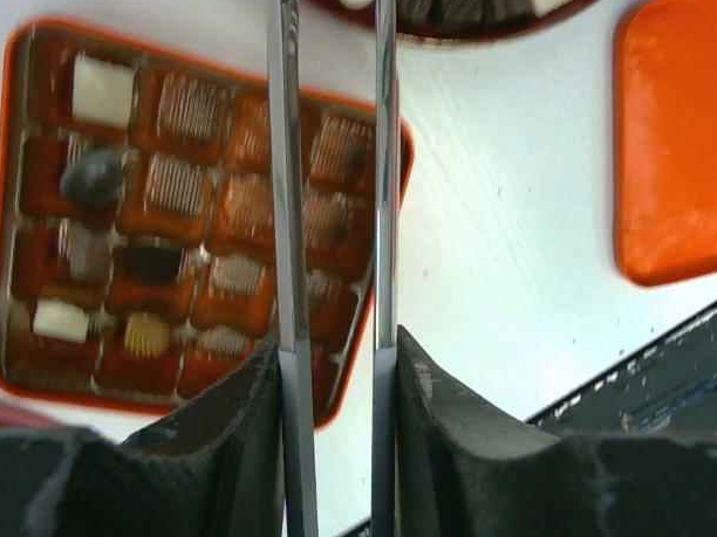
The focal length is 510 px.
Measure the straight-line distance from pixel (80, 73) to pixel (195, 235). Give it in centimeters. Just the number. 9.3
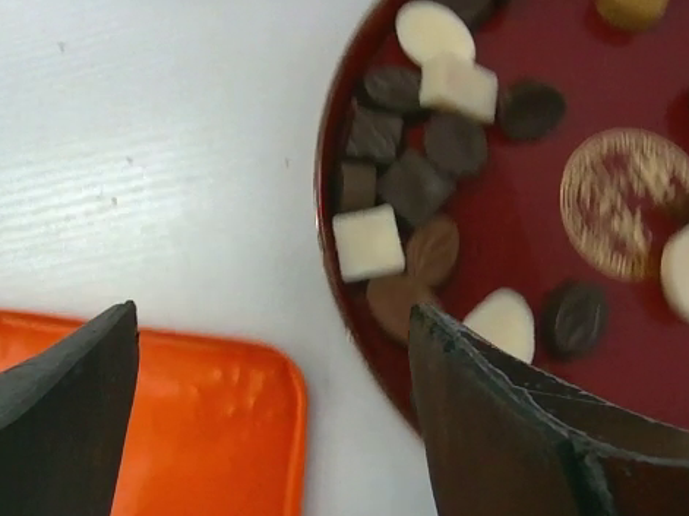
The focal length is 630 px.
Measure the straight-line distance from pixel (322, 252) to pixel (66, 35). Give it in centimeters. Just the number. 17.0
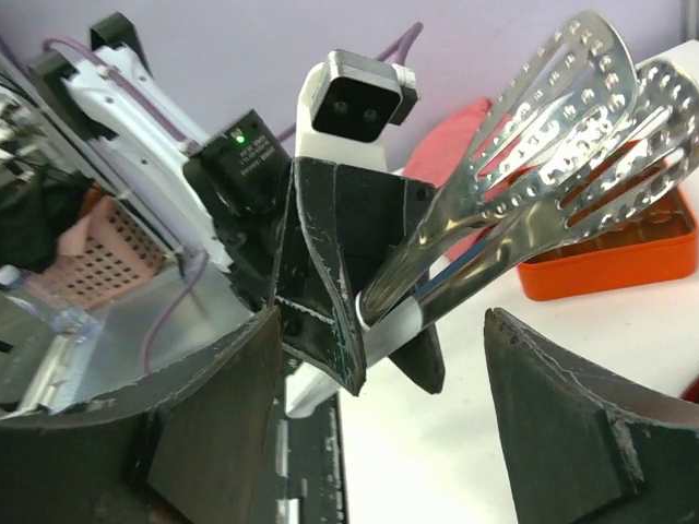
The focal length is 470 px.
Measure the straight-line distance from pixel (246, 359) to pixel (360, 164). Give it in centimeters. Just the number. 19.3
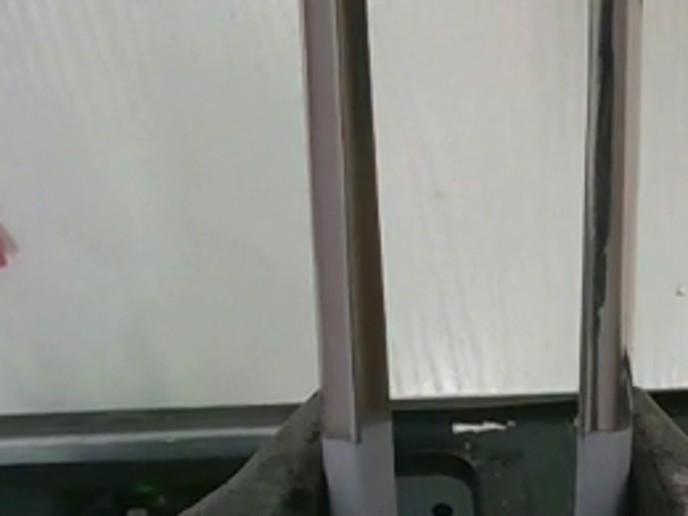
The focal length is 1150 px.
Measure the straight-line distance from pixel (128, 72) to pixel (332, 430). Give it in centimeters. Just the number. 18.5
